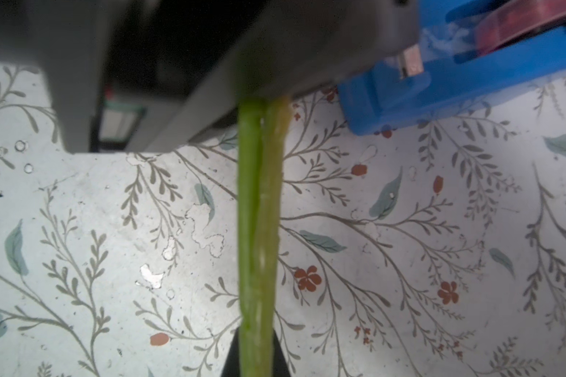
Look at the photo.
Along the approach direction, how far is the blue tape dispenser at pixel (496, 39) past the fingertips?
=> 60 mm
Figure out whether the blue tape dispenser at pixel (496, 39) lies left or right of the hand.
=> right
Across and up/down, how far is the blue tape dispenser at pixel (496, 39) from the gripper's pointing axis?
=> right 102 mm, up 100 mm
